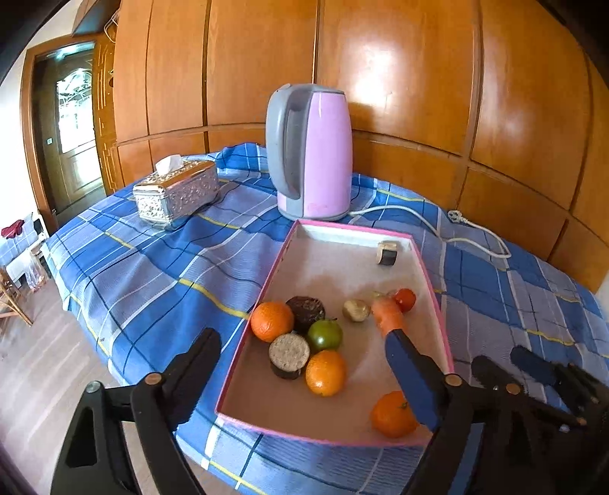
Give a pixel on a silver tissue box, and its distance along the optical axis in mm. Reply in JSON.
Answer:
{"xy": [177, 194], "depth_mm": 385}

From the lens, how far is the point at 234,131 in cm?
61.5

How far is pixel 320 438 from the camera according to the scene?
0.146 meters

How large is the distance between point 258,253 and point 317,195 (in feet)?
0.465

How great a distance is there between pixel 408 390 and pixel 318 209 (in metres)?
0.352

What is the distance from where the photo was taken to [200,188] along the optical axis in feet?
1.442

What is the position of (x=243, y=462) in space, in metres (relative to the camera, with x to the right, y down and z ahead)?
(-0.048, 0.160, 0.135)

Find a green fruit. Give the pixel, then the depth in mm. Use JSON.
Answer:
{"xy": [325, 334], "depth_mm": 197}

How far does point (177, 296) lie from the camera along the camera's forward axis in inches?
10.40

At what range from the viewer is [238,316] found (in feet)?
0.800

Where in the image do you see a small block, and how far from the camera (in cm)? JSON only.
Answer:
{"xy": [386, 253], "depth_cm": 30.7}

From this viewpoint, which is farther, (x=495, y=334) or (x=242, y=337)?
(x=495, y=334)

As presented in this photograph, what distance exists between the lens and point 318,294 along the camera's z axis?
0.276 metres

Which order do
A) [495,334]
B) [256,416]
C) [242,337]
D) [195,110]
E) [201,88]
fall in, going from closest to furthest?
[256,416]
[242,337]
[495,334]
[201,88]
[195,110]

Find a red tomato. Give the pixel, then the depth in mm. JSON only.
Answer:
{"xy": [404, 299], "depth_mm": 242}

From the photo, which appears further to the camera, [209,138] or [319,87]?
[209,138]

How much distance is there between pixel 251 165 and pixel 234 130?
0.136 meters

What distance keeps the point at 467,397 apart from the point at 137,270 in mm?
397

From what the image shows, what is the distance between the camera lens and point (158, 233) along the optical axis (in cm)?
39.1

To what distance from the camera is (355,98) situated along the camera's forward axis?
0.442 metres

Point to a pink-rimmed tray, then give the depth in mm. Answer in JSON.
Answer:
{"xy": [355, 228], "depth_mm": 354}

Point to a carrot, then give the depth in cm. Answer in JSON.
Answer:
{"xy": [385, 313], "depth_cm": 22.1}

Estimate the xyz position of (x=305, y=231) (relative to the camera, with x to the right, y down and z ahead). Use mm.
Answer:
(5, -53, 368)
